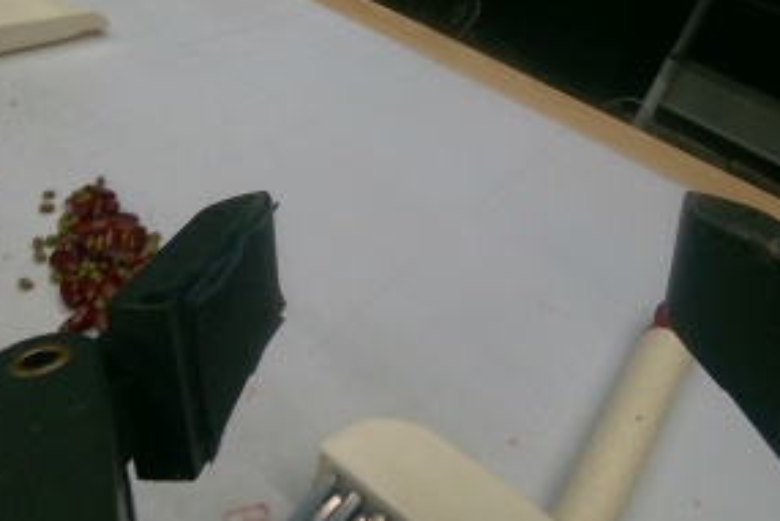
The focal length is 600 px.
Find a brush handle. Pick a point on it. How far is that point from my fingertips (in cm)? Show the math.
Where the fingertips would meet: at (474, 247), depth: about 11.2 cm
Brush handle: at (590, 505), depth: about 21.3 cm
Ahead = object depth - fingertip depth = 21.3 - 11.2 = 10.1 cm
Right of the fingertips: about 5.0 cm
Down from the fingertips: about 9.9 cm
Distance = sqrt(ahead^2 + right^2 + down^2) = sqrt(10.1^2 + 5.0^2 + 9.9^2) = 15.0 cm
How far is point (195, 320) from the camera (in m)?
0.069
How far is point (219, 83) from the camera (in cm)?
38.3
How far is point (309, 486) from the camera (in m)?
0.198
